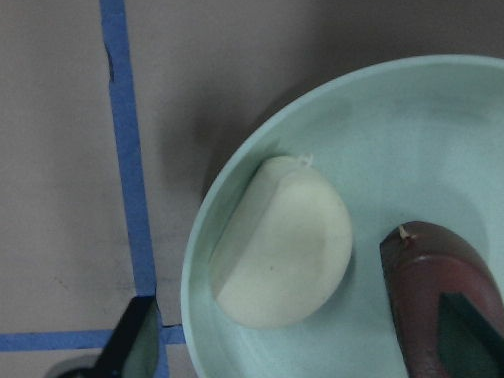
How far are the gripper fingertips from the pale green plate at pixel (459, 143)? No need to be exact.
About 0.10 m
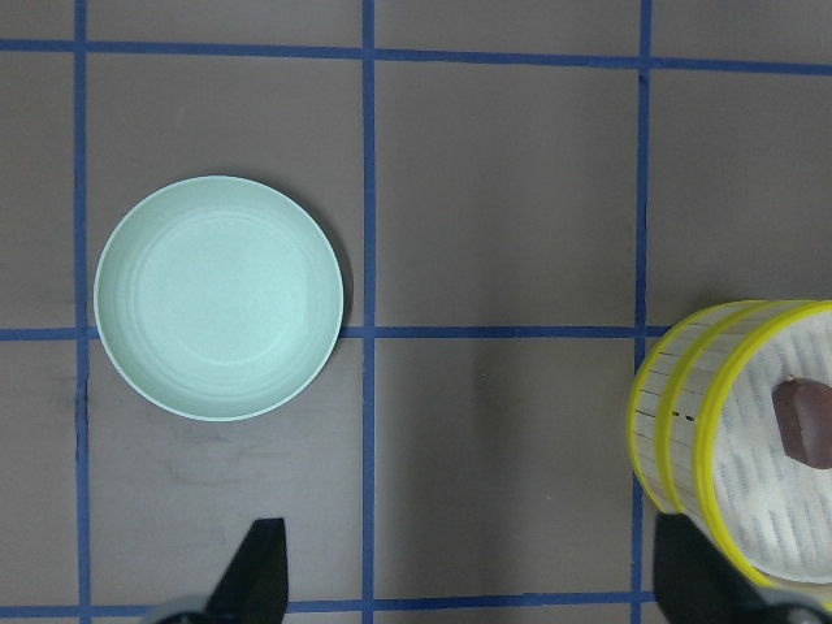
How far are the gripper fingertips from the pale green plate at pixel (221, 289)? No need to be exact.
About 0.41 m
